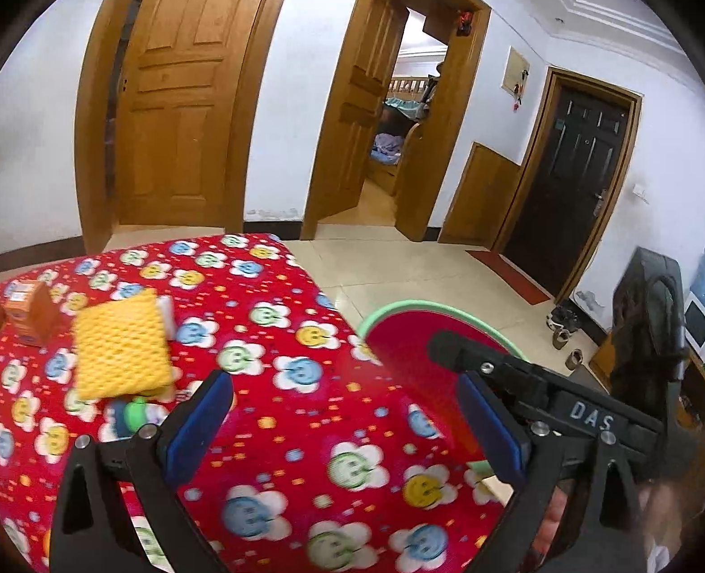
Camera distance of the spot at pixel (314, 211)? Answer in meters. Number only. 1.58
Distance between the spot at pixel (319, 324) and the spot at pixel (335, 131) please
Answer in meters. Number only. 1.38
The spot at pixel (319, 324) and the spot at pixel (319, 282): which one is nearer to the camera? spot at pixel (319, 324)
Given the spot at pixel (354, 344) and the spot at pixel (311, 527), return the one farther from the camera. spot at pixel (354, 344)
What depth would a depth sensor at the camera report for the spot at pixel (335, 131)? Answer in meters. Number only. 1.33
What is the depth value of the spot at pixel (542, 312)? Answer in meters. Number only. 1.68
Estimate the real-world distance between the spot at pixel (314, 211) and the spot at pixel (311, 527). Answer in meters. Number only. 1.59
